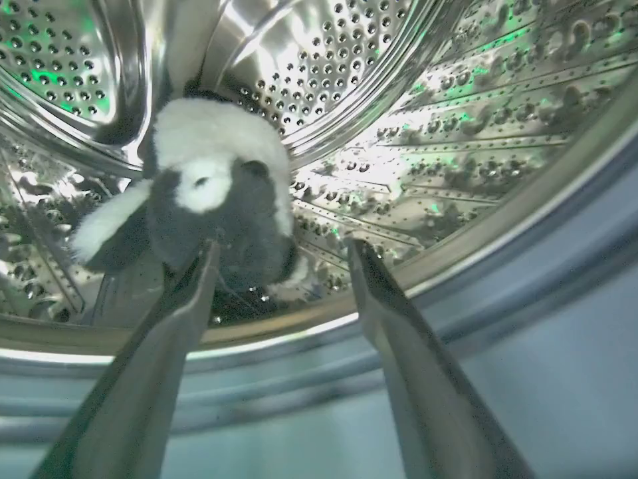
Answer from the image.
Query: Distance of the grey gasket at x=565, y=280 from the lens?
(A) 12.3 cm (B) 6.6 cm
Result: A
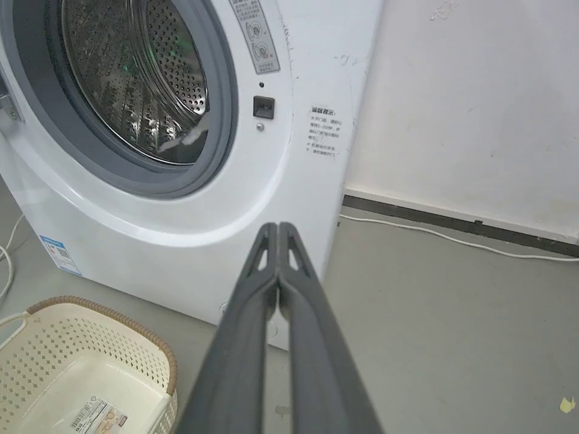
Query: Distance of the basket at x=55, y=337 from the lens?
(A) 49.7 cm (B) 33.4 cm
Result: A
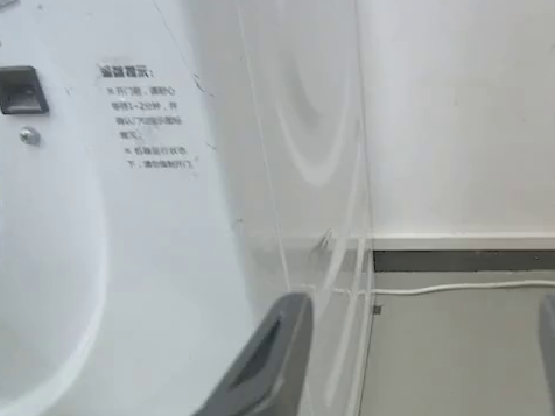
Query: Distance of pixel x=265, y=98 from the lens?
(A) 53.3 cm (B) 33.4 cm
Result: B
